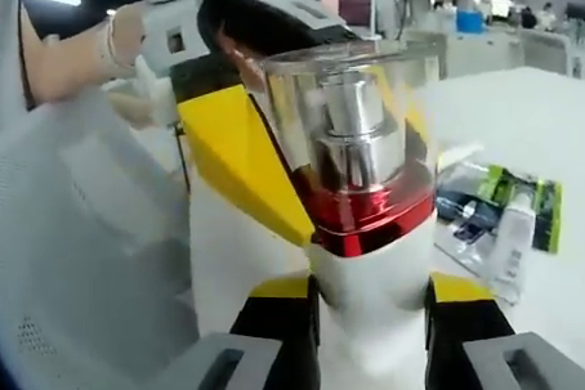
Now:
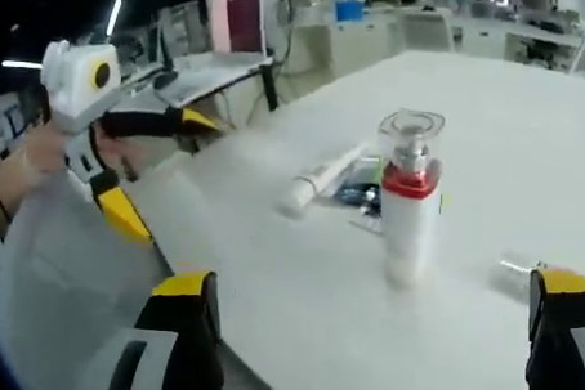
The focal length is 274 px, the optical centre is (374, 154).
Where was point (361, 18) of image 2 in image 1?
[481, 33]
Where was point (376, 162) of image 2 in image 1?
[484, 173]
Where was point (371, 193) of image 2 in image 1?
[470, 209]
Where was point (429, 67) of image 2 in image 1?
[551, 86]
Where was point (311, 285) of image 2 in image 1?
hidden
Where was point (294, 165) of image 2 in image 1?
hidden
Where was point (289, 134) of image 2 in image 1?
hidden
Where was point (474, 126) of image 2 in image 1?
out of view
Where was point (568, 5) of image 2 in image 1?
out of view
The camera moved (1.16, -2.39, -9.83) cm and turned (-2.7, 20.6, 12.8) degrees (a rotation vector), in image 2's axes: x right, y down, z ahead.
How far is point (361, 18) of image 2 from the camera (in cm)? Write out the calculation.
Same point in image 1: (481, 33)
Lens distortion: too large to triangulate
Depth ≈ 286.3 cm
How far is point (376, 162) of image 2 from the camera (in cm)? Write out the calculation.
Same point in image 1: (484, 173)
Lens distortion: too large to triangulate
Depth ≈ 42.4 cm
